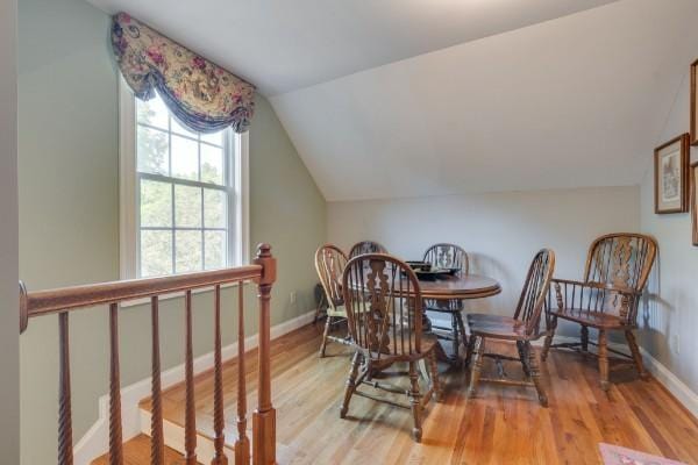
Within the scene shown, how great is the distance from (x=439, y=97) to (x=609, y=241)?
193cm

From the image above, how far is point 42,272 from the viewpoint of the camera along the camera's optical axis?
1.70m

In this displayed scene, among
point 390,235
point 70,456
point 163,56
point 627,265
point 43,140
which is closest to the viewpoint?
point 70,456

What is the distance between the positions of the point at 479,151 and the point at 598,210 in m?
1.19

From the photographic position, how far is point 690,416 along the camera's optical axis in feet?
6.19

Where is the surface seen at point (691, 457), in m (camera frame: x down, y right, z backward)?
(1.10, 1.67, -1.57)

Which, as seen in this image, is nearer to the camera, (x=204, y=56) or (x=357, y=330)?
(x=357, y=330)

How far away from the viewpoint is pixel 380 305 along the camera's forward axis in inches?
68.8

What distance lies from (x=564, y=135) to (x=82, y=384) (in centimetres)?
380

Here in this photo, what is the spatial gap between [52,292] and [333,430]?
152 cm

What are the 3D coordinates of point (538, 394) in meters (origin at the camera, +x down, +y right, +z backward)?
(1.05, 1.22, -2.07)

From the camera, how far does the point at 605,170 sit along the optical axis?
280 centimetres

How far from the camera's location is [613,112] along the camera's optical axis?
2.43 meters

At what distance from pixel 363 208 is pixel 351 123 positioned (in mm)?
1128

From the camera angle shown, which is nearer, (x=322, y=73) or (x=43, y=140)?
(x=43, y=140)

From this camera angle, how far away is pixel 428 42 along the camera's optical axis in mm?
2299

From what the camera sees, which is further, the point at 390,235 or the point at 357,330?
the point at 390,235

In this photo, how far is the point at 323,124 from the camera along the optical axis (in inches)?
130

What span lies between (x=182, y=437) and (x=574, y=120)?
3488 mm

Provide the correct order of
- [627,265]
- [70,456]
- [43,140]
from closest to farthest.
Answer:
[70,456]
[43,140]
[627,265]

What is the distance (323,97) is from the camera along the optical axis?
3.05m

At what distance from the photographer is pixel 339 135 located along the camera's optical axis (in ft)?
11.0

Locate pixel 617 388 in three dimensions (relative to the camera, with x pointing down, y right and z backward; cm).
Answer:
(108, 184, -221)
